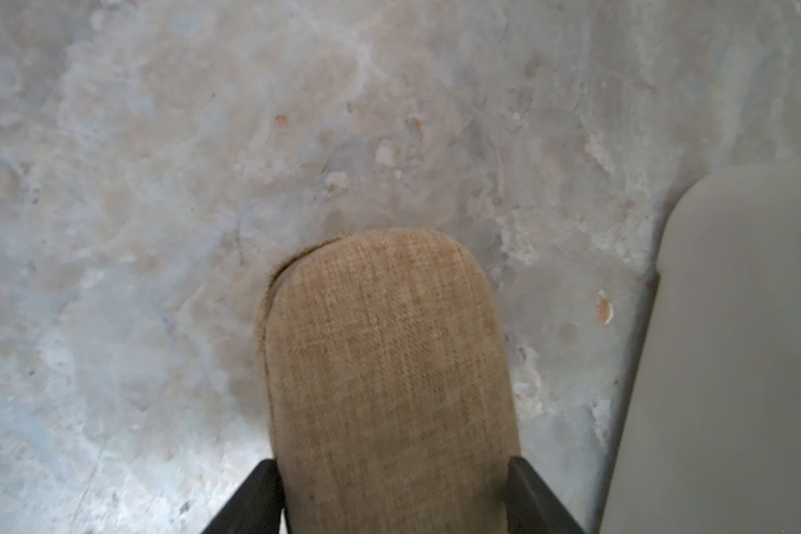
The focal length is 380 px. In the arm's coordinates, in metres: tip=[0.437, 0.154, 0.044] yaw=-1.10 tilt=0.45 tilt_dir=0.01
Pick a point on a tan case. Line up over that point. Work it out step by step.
Tan case: at (388, 369)
Spot straight below the gripper: (389, 476)
Offset right in the image ≈ -0.002 m
Offset up in the image ≈ 0.027 m
Image right, in the arm's axes = (cos(yaw), sin(yaw)) = (cos(-1.10), sin(-1.10)) = (0.454, -0.891)
Image up, in the arm's axes = (-sin(yaw), cos(yaw)) = (0.891, 0.454)
Move = offset right × image right + offset up × image up = -0.002 × (0.454, -0.891) + 0.027 × (0.891, 0.454) = (0.023, 0.014) m
Target = tip + move = (0.437, 0.154) + (0.023, 0.014) = (0.460, 0.168) m
Length of the move = √(0.023² + 0.014²) = 0.027 m
Lined up to begin with (within 0.02 m)? 0.027 ≥ 0.02, so no
